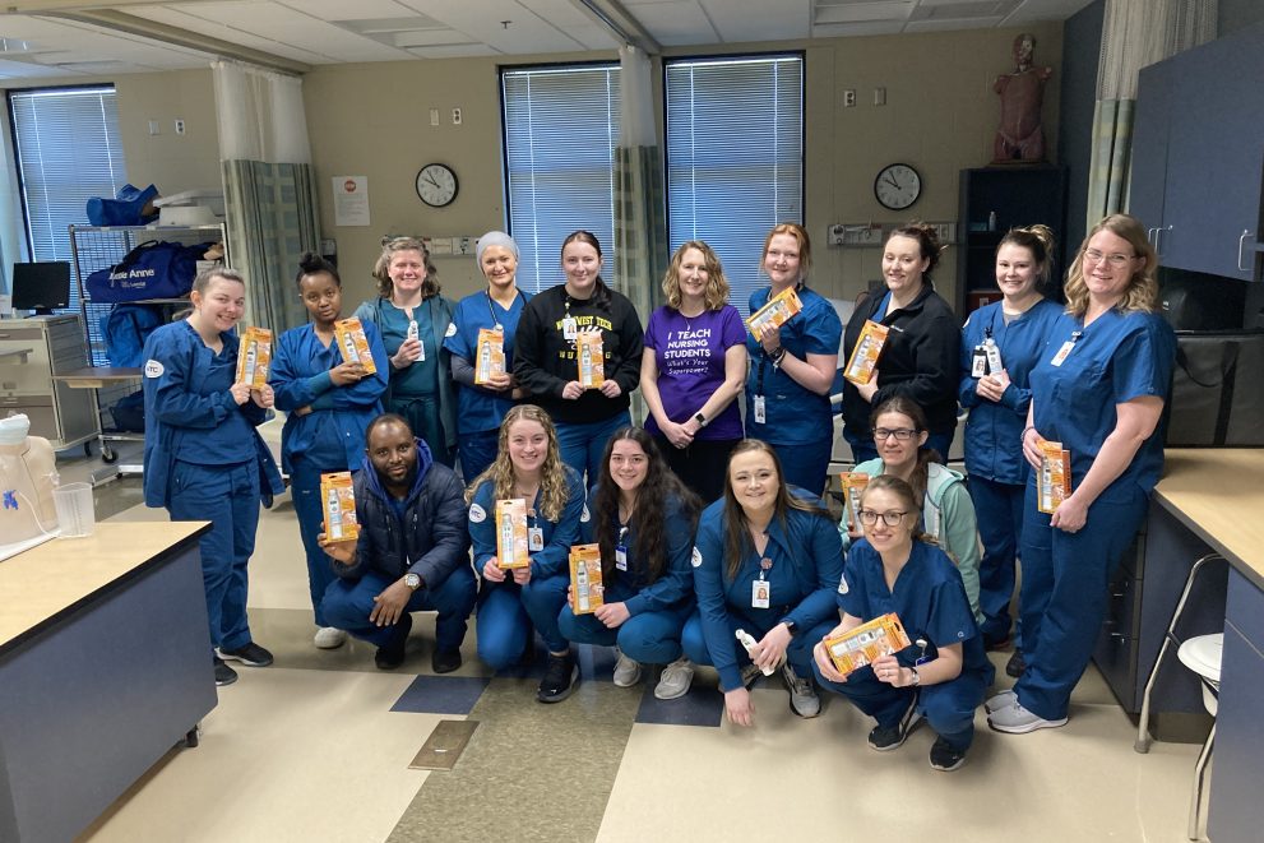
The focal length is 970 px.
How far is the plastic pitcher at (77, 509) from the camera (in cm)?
277.5
